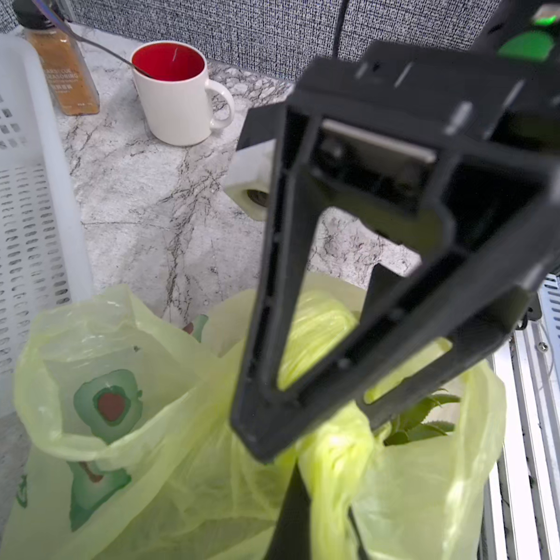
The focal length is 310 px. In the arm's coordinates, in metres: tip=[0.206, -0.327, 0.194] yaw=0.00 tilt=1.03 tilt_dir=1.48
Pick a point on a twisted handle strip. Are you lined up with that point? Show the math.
Twisted handle strip: at (331, 455)
Spot straight below the gripper: (274, 480)
Error right in the picture ≈ 0.002 m
Error up in the picture ≈ 0.000 m
Picture right, in the arm's axes = (cos(yaw), sin(yaw)) = (cos(0.00), sin(0.00)) = (1.000, 0.000)
Picture up, in the arm's axes = (-sin(yaw), cos(yaw)) = (0.000, 1.000)
Move = error right * picture right + error up * picture up = 0.002 * (1.000, 0.000) + 0.000 * (0.000, 1.000) = (0.002, 0.000) m
New position = tip + move = (0.206, -0.327) + (0.002, 0.000) = (0.208, -0.327) m
Distance to move = sqrt(0.002^2 + 0.000^2) = 0.002 m
Lined up (within 0.02 m)? 0.002 < 0.02, so yes
